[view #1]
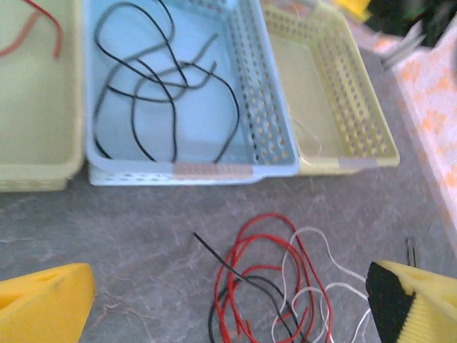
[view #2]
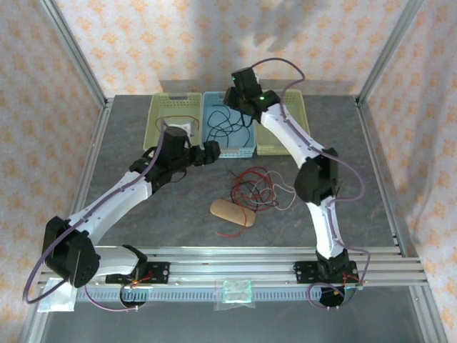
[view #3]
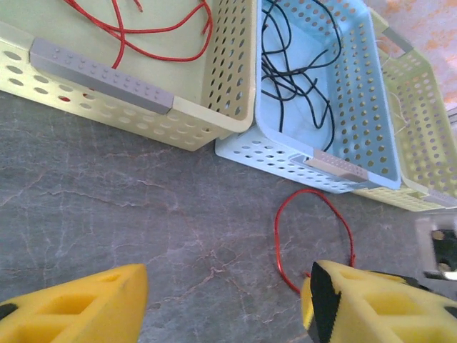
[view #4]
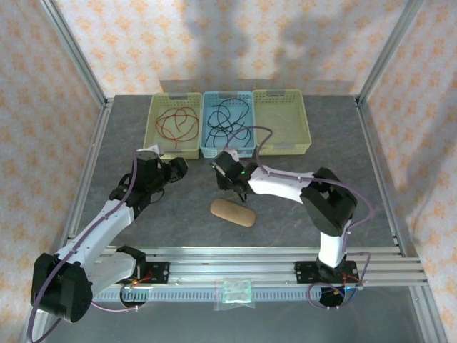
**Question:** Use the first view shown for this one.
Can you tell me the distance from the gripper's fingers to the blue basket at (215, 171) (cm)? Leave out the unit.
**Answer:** 15.8

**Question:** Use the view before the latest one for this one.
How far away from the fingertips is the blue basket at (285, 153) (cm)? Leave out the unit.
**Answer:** 17.8

